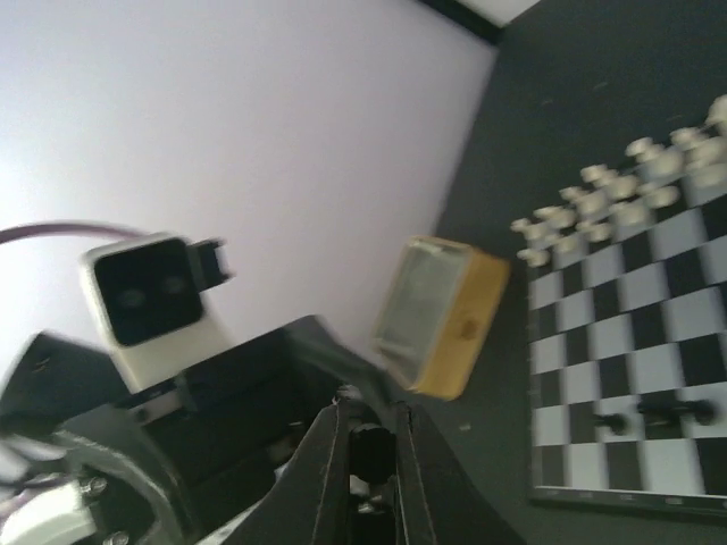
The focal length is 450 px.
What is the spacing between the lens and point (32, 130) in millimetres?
620

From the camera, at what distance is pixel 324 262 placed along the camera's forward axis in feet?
2.50

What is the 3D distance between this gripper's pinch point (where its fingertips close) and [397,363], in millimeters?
521

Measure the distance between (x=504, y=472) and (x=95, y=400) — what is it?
0.36 m

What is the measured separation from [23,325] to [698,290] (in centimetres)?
80.4

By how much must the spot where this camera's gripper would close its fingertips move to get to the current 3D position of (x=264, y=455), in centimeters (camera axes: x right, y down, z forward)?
(-4.6, 4.9, 10.5)

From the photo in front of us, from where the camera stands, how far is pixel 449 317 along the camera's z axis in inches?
19.79

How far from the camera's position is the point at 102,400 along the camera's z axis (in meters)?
0.24

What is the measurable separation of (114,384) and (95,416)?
0.09 m

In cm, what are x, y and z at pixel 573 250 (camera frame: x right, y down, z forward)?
(19.9, -2.2, 41.2)

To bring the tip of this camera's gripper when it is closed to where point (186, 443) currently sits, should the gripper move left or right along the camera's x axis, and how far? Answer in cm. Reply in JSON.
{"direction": "left", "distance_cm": 7.5}

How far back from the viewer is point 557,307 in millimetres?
409

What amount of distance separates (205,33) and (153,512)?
0.70 metres

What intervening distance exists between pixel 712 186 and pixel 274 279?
1.923 ft

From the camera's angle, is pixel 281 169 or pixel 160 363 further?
pixel 281 169

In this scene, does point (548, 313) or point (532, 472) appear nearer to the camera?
point (532, 472)

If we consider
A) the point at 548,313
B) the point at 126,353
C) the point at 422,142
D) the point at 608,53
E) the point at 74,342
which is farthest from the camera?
the point at 422,142

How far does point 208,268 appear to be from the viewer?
20.6 cm

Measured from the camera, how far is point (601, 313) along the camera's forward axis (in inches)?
14.24

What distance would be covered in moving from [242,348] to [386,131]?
0.64m

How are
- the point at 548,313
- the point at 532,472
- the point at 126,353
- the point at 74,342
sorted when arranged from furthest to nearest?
1. the point at 548,313
2. the point at 532,472
3. the point at 74,342
4. the point at 126,353

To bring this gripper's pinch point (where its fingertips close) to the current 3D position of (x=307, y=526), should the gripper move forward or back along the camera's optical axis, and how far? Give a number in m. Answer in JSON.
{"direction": "back", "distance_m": 0.044}

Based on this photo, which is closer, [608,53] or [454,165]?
[608,53]

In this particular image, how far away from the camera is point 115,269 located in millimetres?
182

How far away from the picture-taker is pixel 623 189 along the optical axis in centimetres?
37.2

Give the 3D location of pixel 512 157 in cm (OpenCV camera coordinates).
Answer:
(20.4, -15.5, 58.7)

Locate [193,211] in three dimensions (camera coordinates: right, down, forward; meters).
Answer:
(-0.258, -0.097, 0.694)
